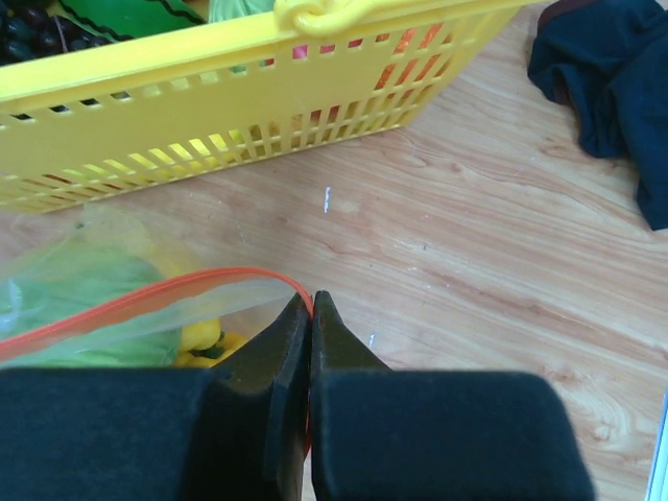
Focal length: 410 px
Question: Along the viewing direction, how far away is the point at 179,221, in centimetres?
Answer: 39.4 cm

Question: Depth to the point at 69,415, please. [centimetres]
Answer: 3.1 cm

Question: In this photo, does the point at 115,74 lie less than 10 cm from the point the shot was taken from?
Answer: No

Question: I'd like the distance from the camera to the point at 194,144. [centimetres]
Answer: 31.3 cm

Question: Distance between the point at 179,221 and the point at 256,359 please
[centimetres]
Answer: 34.0 cm

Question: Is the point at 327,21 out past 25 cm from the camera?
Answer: No

